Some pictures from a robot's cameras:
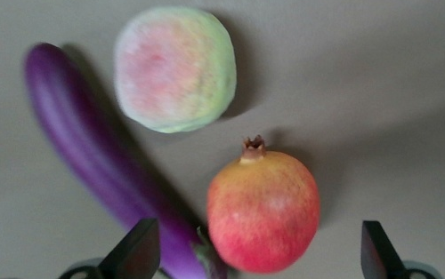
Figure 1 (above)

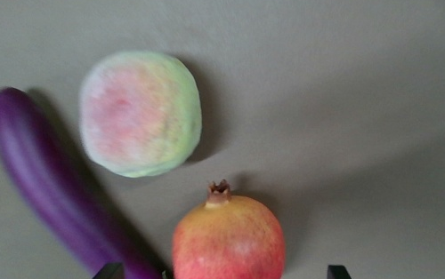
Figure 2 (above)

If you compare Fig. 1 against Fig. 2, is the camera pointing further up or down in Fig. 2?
up

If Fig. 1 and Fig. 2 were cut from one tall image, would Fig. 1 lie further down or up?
down

